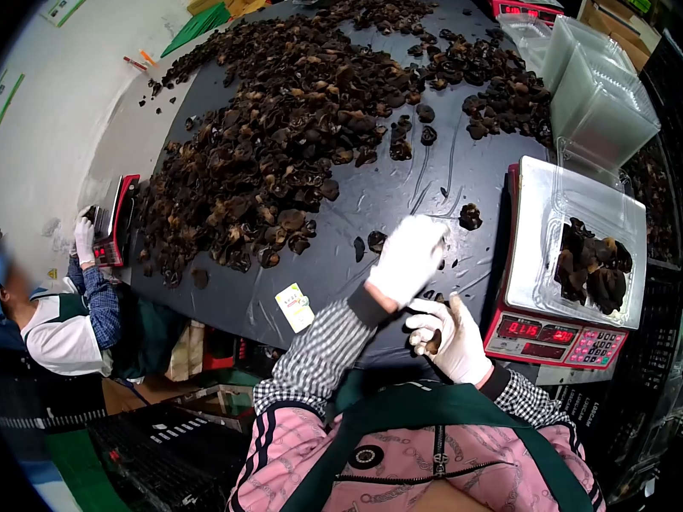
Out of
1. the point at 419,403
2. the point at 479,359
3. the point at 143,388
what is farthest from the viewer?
the point at 143,388

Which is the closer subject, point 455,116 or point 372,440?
point 372,440

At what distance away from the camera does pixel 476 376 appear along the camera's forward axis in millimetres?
294

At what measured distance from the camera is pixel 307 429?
0.853ft

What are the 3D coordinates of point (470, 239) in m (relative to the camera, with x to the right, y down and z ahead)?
(0.219, -0.028, 0.410)

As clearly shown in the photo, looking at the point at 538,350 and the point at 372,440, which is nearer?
the point at 372,440

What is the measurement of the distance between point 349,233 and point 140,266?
0.677 metres

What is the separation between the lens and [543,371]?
33.4 cm

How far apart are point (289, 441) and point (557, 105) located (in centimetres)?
67.8

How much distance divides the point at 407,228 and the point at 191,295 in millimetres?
522

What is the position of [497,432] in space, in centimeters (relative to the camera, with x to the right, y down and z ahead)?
(15.8, 18.5, 18.8)

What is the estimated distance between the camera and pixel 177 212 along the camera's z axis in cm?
48.7

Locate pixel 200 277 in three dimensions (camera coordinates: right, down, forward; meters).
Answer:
(-0.328, 0.051, 0.544)

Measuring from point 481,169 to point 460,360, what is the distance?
0.339m

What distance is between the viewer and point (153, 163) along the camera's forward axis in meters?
0.704

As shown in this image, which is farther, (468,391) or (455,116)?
(455,116)

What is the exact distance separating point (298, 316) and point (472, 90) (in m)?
0.605

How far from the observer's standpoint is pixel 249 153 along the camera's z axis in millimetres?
451

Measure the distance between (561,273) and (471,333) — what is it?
0.153 meters

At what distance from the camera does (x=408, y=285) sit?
1.058 feet

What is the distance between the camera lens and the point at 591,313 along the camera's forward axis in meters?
0.239

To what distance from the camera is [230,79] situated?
0.645m

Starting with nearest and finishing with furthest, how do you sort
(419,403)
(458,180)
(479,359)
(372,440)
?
1. (372,440)
2. (419,403)
3. (479,359)
4. (458,180)
